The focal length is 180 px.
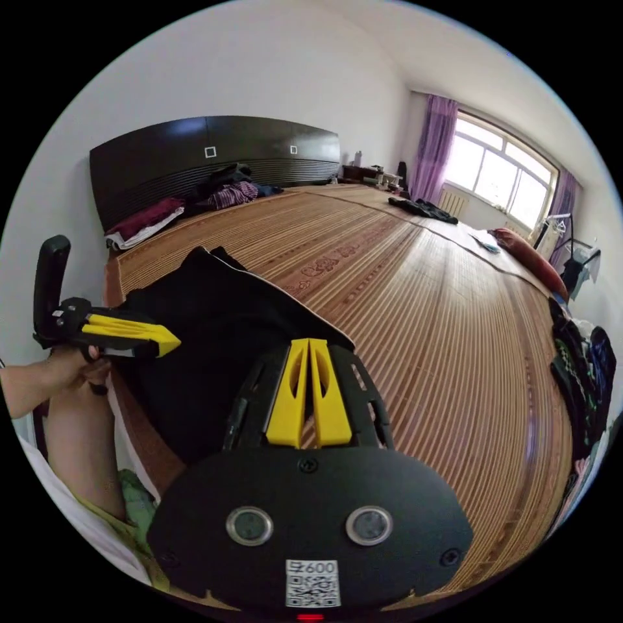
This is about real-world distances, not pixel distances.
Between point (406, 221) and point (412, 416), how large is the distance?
0.879 meters

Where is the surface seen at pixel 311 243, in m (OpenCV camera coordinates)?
(0.009, -0.218, 0.496)

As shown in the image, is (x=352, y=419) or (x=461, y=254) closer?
(x=352, y=419)

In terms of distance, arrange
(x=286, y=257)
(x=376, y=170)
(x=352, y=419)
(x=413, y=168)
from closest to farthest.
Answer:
(x=352, y=419), (x=286, y=257), (x=376, y=170), (x=413, y=168)

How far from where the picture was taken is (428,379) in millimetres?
235

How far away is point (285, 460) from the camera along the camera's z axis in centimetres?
4.5

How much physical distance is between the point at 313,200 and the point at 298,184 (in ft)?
2.885

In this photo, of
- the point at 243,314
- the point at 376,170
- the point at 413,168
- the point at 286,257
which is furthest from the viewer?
the point at 413,168

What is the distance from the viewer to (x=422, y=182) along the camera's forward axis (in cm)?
272.2

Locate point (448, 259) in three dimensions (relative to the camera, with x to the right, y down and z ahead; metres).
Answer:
(0.495, -0.211, 0.518)

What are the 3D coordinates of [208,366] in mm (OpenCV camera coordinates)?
(-117, 55, 192)

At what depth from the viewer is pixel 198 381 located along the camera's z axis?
0.595 feet

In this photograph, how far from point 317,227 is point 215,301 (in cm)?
46.2

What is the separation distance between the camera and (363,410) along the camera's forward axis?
2.66 inches

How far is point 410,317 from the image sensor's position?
0.323 m

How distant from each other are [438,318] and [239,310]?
1.215 ft

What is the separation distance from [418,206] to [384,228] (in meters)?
0.646

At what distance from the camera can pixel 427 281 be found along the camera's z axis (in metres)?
0.412

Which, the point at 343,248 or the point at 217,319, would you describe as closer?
the point at 217,319

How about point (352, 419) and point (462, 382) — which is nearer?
point (352, 419)

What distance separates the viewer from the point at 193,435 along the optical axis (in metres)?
0.145

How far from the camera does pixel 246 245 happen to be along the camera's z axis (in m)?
0.475

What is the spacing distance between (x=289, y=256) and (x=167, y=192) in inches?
41.53
